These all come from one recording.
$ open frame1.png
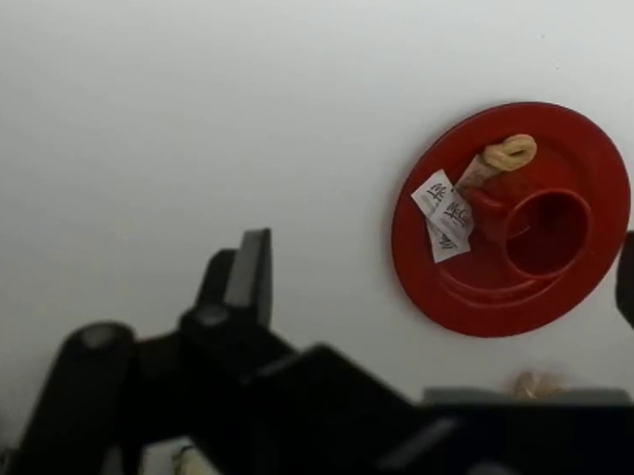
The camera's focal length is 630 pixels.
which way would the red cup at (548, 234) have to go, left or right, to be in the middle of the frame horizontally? Left.
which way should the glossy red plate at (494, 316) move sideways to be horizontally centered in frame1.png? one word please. Left.
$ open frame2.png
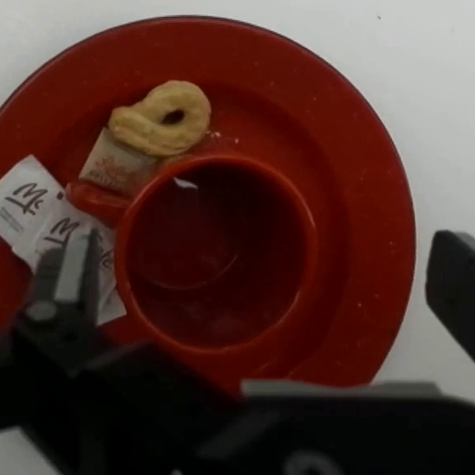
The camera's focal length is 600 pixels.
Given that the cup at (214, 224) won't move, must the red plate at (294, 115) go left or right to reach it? Left.
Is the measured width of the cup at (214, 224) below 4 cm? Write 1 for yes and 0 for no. 0
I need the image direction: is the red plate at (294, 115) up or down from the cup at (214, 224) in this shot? Up.
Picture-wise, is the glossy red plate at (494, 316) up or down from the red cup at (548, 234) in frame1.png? Down.
